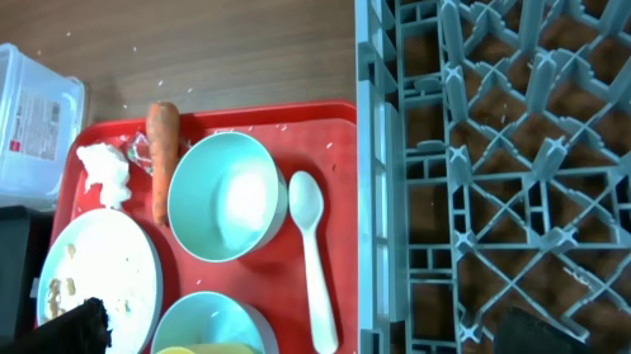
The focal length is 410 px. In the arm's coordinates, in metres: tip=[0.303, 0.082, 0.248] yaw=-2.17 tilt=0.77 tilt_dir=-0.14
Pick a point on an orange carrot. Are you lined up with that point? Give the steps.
Orange carrot: pixel (164, 113)
Spot straight below the gripper: (428, 293)
Error right in the picture ≈ -0.247 m
Error up in the picture ≈ 0.176 m
Picture right, in the arm's axes = (cos(yaw), sin(yaw)) = (cos(-2.17), sin(-2.17)) = (-0.564, -0.826)
Picture up, in the arm's axes = (-sin(yaw), cos(yaw)) = (0.826, -0.564)
Move = error right × picture right + error up × picture up = -0.247 × (-0.564, -0.826) + 0.176 × (0.826, -0.564) = (0.285, 0.105) m
Target = tip + move = (0.303, 0.082) + (0.285, 0.105) = (0.588, 0.187) m
Distance to move = √(0.285² + 0.105²) = 0.304 m
Lined up (within 0.02 m)? 0.304 ≥ 0.02, so no
